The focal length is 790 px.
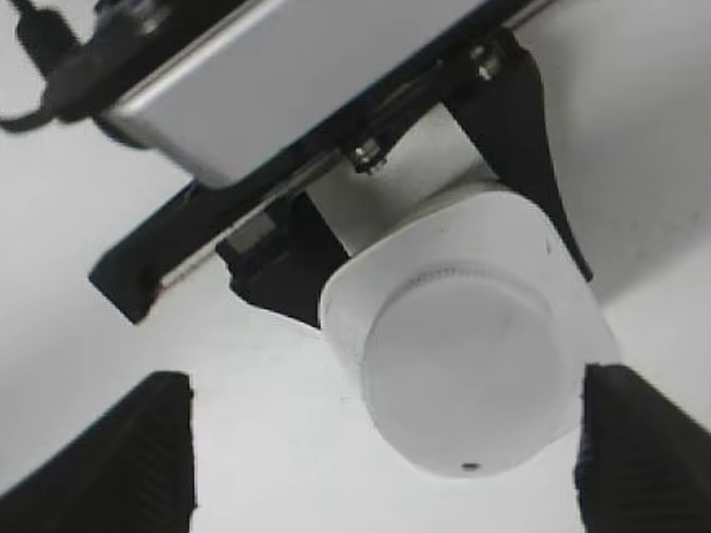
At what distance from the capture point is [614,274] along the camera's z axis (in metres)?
0.253

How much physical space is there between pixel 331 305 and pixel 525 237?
1.74 inches

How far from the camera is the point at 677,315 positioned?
0.250m

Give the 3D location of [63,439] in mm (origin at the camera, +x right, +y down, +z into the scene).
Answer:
(-108, 65, 305)

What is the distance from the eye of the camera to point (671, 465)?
0.088 meters

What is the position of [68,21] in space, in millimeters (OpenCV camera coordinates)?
(-98, -84, 281)

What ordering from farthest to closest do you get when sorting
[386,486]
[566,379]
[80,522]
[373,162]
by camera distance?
[386,486], [373,162], [566,379], [80,522]

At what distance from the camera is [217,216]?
212 millimetres

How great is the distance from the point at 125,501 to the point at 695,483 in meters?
0.064

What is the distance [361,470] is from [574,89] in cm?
14.8

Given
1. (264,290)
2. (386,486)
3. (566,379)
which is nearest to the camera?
(566,379)

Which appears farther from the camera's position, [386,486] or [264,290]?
[386,486]

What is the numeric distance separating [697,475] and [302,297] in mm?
134

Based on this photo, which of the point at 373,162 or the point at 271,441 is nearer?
the point at 373,162

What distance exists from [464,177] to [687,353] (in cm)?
9.1

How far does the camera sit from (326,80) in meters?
0.123

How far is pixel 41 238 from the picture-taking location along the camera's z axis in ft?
0.968

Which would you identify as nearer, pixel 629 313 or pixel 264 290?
pixel 264 290

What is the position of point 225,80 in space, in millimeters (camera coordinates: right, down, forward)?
(-19, -28, 120)

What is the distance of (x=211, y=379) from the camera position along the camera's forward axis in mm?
289

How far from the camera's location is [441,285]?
142 mm

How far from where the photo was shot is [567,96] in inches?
9.80
